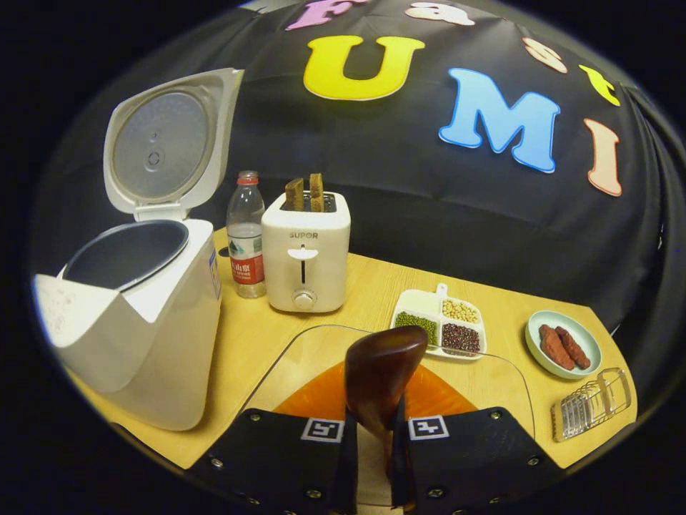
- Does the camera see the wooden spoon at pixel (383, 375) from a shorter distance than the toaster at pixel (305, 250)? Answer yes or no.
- Yes.
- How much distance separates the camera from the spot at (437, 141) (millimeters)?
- The camera is 465 millimeters from the spot at (437, 141).
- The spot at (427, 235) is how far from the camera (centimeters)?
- 57.0 centimeters or so.
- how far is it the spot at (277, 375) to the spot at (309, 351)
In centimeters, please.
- approx 5.7 centimeters
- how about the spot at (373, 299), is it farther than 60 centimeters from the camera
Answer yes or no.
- No.
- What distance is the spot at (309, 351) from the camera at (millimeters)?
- The depth is 271 millimeters.
